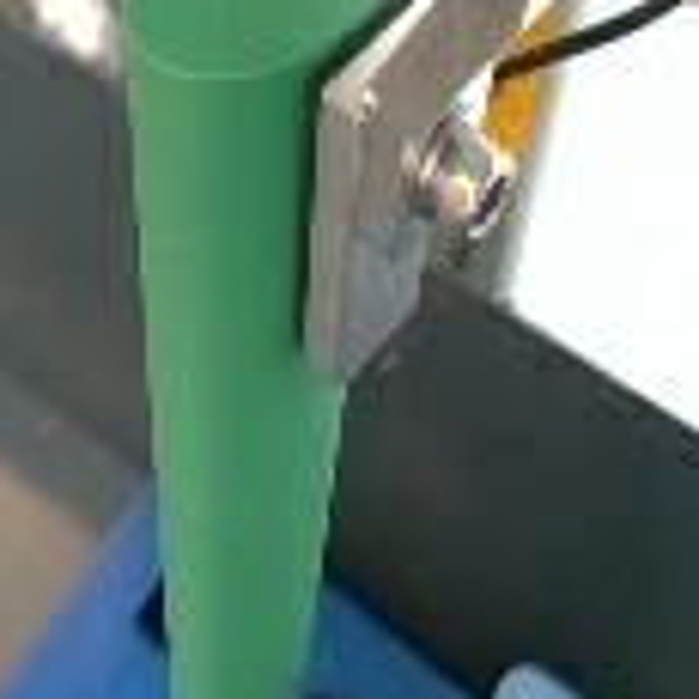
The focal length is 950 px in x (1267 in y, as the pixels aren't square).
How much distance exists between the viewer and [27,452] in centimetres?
47.2

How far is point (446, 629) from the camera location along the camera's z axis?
0.421 m

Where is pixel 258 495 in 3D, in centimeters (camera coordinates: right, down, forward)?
(-1.6, 1.9, 16.1)

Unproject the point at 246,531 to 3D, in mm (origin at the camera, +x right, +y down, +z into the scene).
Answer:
(-18, 24, 166)

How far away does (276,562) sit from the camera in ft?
0.577

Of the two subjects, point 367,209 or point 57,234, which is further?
point 57,234

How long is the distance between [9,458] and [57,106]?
0.150m

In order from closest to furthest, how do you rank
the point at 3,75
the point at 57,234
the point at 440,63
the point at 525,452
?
the point at 440,63, the point at 525,452, the point at 3,75, the point at 57,234

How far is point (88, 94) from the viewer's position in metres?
0.384

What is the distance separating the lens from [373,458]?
1.332 ft

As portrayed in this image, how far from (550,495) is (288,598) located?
0.205 metres

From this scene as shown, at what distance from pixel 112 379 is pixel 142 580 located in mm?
95

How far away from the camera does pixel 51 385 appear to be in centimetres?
47.8

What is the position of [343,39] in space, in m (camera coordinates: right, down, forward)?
(-0.001, -0.028, 0.115)

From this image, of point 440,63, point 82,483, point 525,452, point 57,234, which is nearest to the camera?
point 440,63

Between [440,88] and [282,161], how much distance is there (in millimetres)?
21

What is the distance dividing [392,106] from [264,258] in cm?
2.6

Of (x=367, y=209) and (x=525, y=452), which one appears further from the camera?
(x=525, y=452)

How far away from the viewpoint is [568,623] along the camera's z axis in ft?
1.279

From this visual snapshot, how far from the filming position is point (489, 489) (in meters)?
0.385

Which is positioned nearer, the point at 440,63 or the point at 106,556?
the point at 440,63

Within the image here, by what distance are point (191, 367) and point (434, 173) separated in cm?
4.7

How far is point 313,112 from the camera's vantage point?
117mm
